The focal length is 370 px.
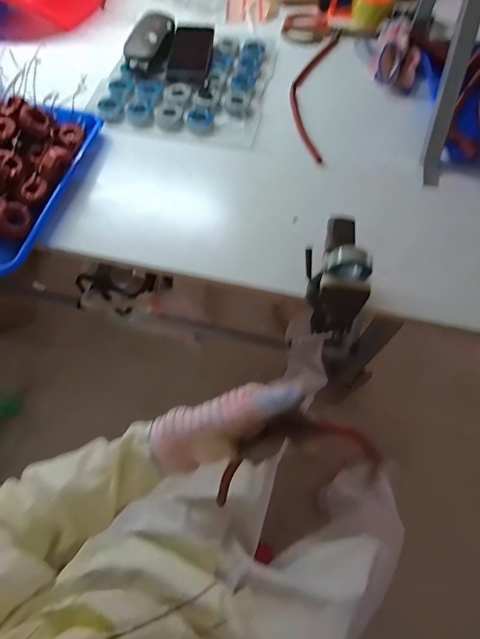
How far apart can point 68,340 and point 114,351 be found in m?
0.17

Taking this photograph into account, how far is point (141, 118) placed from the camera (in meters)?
0.64

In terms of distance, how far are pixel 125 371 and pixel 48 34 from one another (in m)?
0.92

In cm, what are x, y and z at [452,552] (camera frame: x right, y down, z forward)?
(50.4, 55.3, 87.2)

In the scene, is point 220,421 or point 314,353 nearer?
point 220,421

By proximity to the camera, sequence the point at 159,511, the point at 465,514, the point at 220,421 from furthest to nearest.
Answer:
the point at 465,514, the point at 159,511, the point at 220,421

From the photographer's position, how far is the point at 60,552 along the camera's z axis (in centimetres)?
34.5

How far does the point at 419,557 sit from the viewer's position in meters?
0.93

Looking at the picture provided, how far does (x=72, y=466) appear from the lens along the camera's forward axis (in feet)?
1.18

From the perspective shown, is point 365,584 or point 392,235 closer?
point 365,584

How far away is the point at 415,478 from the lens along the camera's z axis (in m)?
1.06

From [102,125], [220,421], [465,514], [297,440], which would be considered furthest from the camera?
[465,514]

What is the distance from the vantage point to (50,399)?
1.23 metres

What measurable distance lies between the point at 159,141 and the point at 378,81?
0.41 metres

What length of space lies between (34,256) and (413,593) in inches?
58.58

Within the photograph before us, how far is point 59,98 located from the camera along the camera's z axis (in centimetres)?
60.8

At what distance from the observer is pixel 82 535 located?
1.162 feet

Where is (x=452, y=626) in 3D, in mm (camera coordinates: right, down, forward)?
(453, 655, 784)

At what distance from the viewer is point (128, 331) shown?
49.89 inches

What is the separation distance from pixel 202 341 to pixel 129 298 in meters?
0.32

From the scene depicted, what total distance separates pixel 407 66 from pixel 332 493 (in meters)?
0.84

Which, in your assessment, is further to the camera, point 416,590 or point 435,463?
point 435,463

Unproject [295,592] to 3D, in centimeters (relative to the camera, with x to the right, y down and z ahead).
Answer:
(7.7, 38.1, 51.3)
